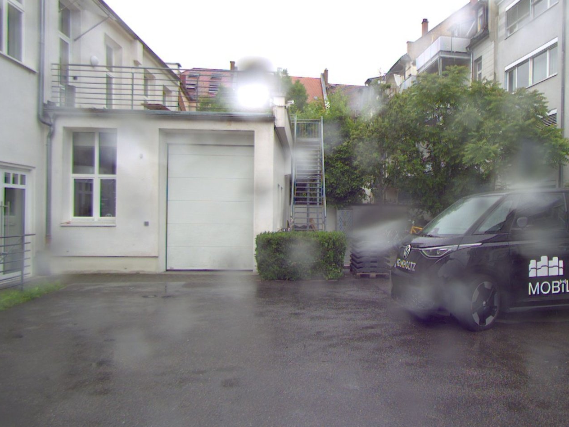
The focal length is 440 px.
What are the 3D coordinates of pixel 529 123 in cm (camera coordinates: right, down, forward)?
(990, -351, 1678)

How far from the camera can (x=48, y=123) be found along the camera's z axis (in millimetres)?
12036

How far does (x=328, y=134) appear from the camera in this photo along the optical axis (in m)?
23.0

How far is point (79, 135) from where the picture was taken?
12666 mm

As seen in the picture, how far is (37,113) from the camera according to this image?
11.9m

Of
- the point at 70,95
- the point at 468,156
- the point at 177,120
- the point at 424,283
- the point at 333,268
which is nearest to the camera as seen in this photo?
the point at 424,283

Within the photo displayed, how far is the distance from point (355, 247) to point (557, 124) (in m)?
13.5

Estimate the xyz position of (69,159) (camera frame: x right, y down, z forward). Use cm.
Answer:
(-558, -137, 1258)

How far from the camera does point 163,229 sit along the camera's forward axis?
41.5 feet

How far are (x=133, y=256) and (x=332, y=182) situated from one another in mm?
12238

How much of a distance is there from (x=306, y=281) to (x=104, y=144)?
687cm

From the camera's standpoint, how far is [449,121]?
16737 mm

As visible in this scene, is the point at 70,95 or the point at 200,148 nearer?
the point at 200,148

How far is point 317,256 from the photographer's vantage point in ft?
32.4

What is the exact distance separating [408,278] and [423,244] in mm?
582

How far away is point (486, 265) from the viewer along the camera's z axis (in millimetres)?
5618

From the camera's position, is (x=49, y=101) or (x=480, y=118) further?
(x=480, y=118)

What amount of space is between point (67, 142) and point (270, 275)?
6665 millimetres

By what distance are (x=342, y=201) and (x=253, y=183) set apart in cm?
1124

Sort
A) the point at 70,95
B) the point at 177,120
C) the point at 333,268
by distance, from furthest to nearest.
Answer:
the point at 70,95, the point at 177,120, the point at 333,268

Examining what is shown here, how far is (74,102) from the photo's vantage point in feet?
46.3

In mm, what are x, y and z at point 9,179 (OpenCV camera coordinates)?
(-6503, -785, 11622)

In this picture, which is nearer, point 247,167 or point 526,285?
point 526,285
